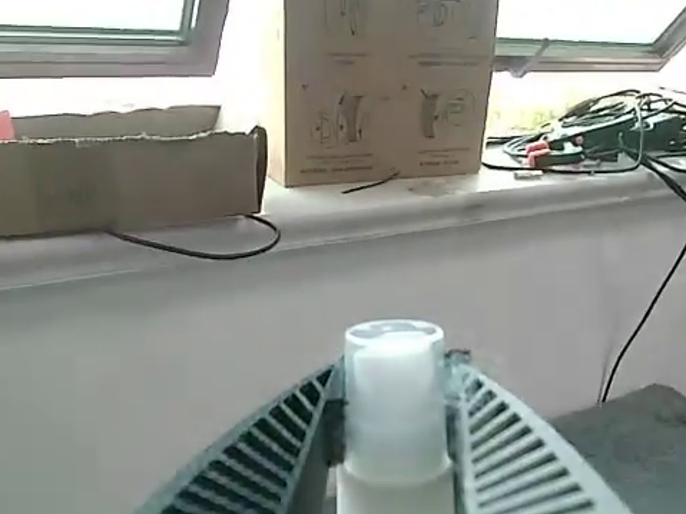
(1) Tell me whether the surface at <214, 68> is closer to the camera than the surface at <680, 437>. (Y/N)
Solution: N
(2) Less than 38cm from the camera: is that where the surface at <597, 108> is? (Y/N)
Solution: N
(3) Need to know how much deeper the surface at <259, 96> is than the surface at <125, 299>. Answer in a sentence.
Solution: That's about 12.1cm.
